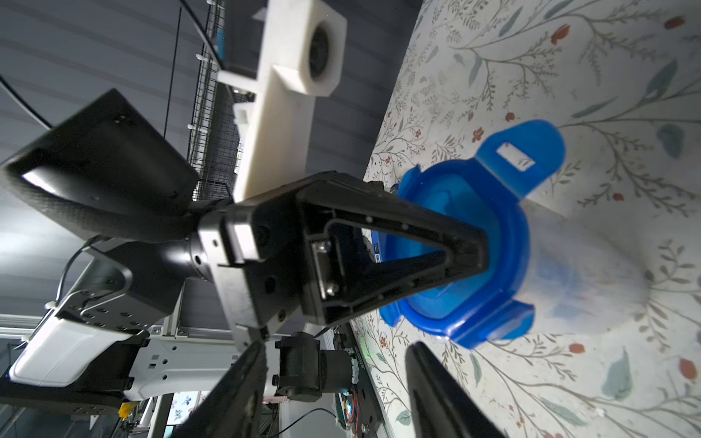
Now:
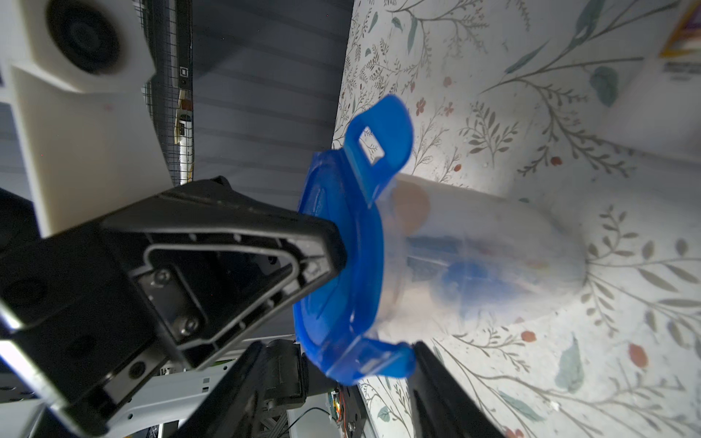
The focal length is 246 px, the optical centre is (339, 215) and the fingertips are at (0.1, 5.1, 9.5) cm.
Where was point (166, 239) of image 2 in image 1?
[345, 217]
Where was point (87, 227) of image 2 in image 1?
[287, 195]
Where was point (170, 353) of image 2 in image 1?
[308, 308]
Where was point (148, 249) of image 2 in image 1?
[330, 221]
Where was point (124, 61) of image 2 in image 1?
[326, 73]
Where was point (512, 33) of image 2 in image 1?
[582, 84]
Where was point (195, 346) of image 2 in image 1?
[335, 306]
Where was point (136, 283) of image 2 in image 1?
[308, 245]
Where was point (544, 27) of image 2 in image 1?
[616, 85]
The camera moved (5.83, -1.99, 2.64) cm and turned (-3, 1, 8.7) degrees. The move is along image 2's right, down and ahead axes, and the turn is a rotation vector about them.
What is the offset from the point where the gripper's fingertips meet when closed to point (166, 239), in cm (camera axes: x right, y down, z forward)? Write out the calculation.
Match in image 1: (345, 217)
Lens distortion: small
With the camera's turn undone = (345, 217) rotated by (3, -1, -8.7) degrees = (340, 204)
Disparity in x = 340 - 166 = 174 px
Pixels from centre = 340 - 339 = 1 px
Depth = (focal length · move right - pixels from centre · move ahead) / disparity = (246 · 5.83 - 1 · 2.64) / 174 = (1434.18 - 2.64) / 174 = 1431.54 / 174 = 8.2 cm
Right of the camera = (x - centre x) · depth / focal length = (166 - 339) · 8.2 / 246 = -5.8 cm
Down from the camera = (y - centre y) · depth / focal length = (239 - 215) · 8.2 / 246 = 0.8 cm
From the fingertips = (right, down, depth) - fingertips = (-5.8, 0.8, 8.2) - (0.1, 5.1, 9.5) = (-5.9, -4.3, -1.3) cm
Would closing now pinch that exact spot? no
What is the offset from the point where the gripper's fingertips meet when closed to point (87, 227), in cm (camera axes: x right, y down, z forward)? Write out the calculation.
Match in image 1: (287, 195)
Lens distortion: small
With the camera's turn undone = (287, 195) rotated by (3, -1, -8.7) degrees = (279, 190)
Disparity in x = 279 - 87 = 192 px
Pixels from centre = 279 - 339 = -60 px
Depth = (focal length · move right - pixels from centre · move ahead) / disparity = (246 · 5.83 - (-60) · 2.64) / 192 = (1434.18 - (-158.4)) / 192 = 1592.58 / 192 = 8.3 cm
Right of the camera = (x - centre x) · depth / focal length = (87 - 339) · 8.3 / 246 = -8.5 cm
Down from the camera = (y - centre y) · depth / focal length = (227 - 215) · 8.3 / 246 = 0.4 cm
From the fingertips = (right, down, depth) - fingertips = (-8.5, 0.4, 8.3) - (0.1, 5.1, 9.5) = (-8.6, -4.7, -1.2) cm
Would closing now pinch that exact spot? no
